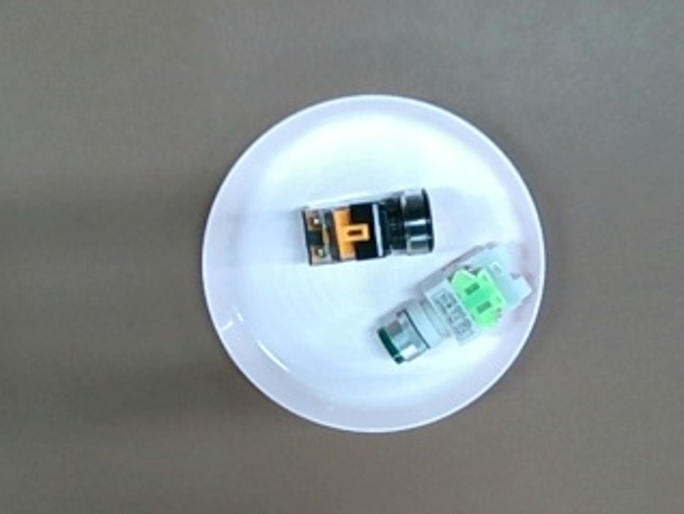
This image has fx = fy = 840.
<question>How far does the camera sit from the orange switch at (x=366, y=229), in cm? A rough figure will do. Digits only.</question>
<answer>43</answer>
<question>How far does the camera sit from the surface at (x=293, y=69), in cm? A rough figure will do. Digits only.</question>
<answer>45</answer>
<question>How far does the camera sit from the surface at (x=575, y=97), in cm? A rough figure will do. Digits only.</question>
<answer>45</answer>
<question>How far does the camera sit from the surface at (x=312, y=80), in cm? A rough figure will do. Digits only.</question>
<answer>45</answer>
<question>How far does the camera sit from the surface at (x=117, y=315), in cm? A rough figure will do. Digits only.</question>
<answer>48</answer>
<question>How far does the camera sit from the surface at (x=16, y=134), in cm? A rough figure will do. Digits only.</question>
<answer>46</answer>
